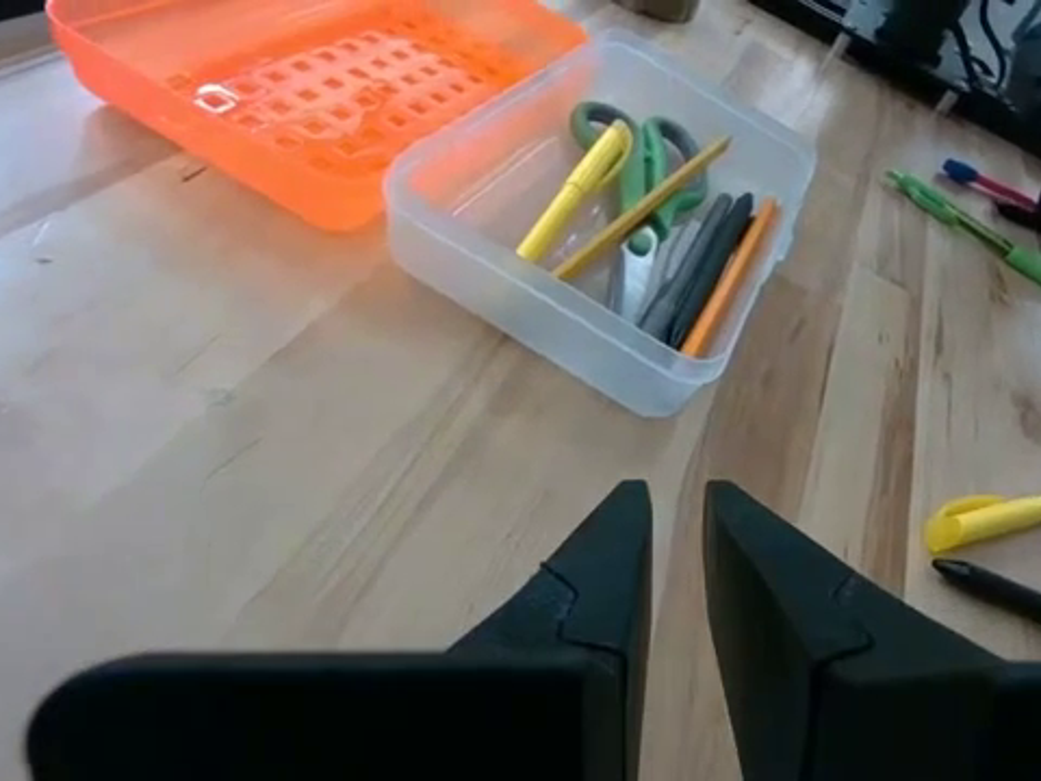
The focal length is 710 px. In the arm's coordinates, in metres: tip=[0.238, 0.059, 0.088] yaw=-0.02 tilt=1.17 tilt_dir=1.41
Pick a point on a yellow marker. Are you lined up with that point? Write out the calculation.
Yellow marker: at (571, 194)
Where the gripper would land, going straight down: (539, 736)
Gap right in the picture ≈ -0.012 m (measured parallel to the ground, though from here the point appears right of the landing spot)
Gap up in the picture ≈ 0.210 m
Picture right, in the arm's axes = (cos(yaw), sin(yaw)) = (cos(-0.02), sin(-0.02)) = (1.000, -0.020)
Picture up, in the arm's axes = (-sin(yaw), cos(yaw)) = (0.020, 1.000)
Move = gap right · picture right + gap up · picture up = -0.012 · (1.000, -0.020) + 0.210 · (0.020, 1.000) = (-0.008, 0.210) m
Goal = tip + move = (0.238, 0.059) + (-0.008, 0.210) = (0.230, 0.269) m
Distance to move = √((-0.008)² + 0.210²) = 0.210 m
Lined up (within 0.02 m)? 0.210 ≥ 0.02, so no
